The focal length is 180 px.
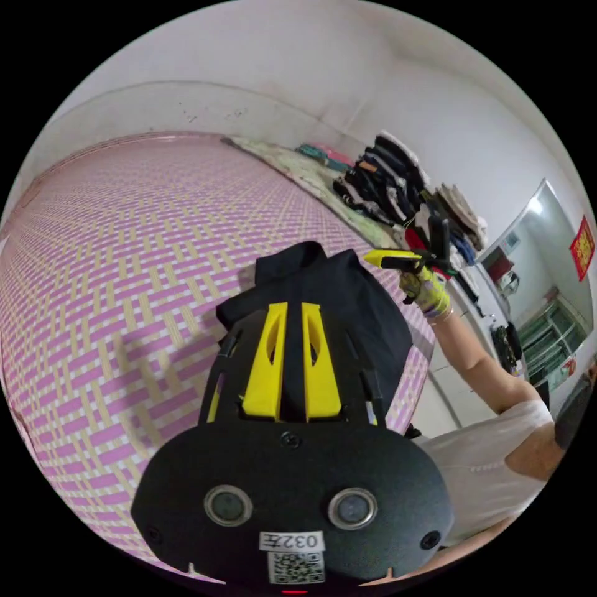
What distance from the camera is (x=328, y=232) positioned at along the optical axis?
0.556 meters

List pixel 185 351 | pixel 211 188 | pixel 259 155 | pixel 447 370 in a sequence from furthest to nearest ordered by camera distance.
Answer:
pixel 447 370
pixel 259 155
pixel 211 188
pixel 185 351

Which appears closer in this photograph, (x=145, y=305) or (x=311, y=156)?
(x=145, y=305)

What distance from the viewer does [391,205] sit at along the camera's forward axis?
73.0 centimetres

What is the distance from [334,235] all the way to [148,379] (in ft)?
1.986

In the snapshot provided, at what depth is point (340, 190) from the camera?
742 millimetres

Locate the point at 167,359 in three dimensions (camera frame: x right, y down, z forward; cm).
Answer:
(-15.6, 6.5, 16.7)

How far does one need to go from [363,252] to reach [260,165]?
0.759 m

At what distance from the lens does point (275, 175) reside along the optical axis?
740mm

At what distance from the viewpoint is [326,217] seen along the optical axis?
25.18 inches

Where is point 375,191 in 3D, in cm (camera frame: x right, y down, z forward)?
(35.0, -51.9, 66.6)

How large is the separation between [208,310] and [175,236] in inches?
7.32

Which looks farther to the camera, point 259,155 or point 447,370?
point 447,370

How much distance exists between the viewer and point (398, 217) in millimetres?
790

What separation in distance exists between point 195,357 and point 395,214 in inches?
39.97

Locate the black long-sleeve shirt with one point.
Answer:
(348, 311)

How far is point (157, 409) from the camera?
5.17 inches

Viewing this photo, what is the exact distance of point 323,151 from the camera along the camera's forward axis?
4.167 feet
